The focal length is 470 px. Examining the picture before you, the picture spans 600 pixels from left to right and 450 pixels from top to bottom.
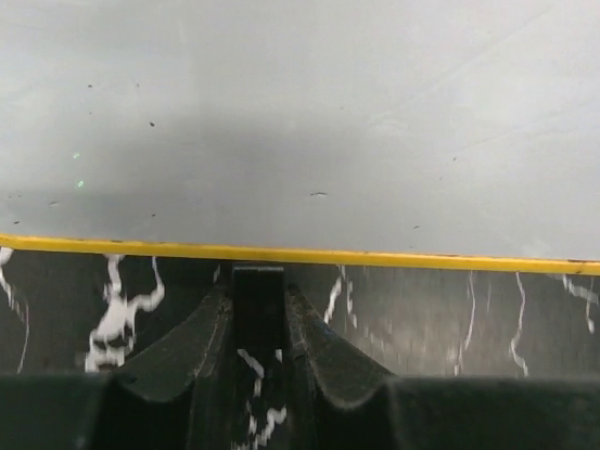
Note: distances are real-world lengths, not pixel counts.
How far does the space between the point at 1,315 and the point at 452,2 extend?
0.567 feet

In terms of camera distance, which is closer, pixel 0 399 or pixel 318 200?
pixel 0 399

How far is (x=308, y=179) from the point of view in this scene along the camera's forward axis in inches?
3.83

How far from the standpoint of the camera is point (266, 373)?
6.47 inches

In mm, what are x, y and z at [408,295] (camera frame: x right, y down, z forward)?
(37, 24, 164)

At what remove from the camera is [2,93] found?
3.13 inches

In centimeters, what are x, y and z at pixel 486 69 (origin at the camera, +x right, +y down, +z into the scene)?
(2.8, -2.3, 7.2)

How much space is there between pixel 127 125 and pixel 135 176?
16 millimetres

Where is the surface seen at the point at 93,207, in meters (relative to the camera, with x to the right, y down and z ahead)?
(-0.050, -0.004, 0.111)

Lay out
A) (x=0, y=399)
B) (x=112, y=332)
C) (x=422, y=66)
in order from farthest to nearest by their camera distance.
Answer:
(x=112, y=332) → (x=422, y=66) → (x=0, y=399)

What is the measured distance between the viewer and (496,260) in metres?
0.127

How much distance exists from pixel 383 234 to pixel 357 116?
1.71 inches

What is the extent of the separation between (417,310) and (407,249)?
4.7 centimetres

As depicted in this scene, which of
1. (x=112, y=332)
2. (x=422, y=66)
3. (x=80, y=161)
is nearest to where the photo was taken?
(x=422, y=66)

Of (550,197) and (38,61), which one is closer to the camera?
(38,61)

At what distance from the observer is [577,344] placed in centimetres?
16.6

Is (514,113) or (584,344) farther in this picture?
(584,344)

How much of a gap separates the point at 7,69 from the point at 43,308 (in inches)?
4.41

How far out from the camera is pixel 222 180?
99 millimetres

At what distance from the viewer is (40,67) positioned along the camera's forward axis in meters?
0.074

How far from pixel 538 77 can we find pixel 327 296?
0.344 feet

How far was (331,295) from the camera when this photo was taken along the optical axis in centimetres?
16.3

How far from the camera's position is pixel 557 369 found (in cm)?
16.6
